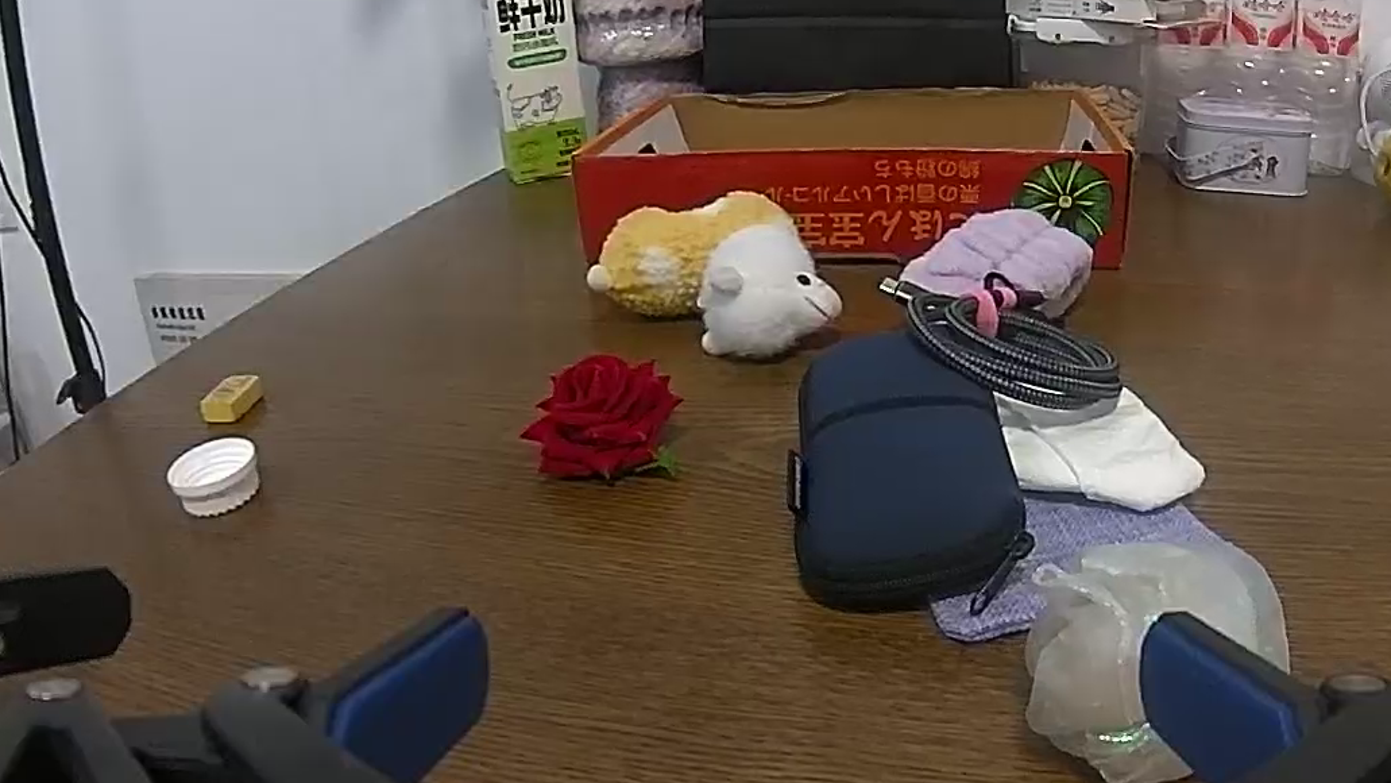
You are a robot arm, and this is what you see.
<question>If the photo is cropped starting at the lower edge, would the red rose near (609, 409) be removed before the lilac cloth pouch near (1013, 245)?</question>
<answer>yes</answer>
<question>Does a leftward nudge carry the lilac cloth pouch near (1013, 245) toward the centre or away from the centre of the image?</question>
<answer>toward the centre</answer>
<question>With the gripper at the image centre, which of its sides is more likely to bump the dark blue case near (908, 501), right or left?</question>
<answer>right</answer>
<question>One person says the lilac cloth pouch near (1013, 245) is left of the red rose near (609, 409) in the camera view; another says right. Which word did the mistaken person use: right or left?</question>
<answer>left</answer>
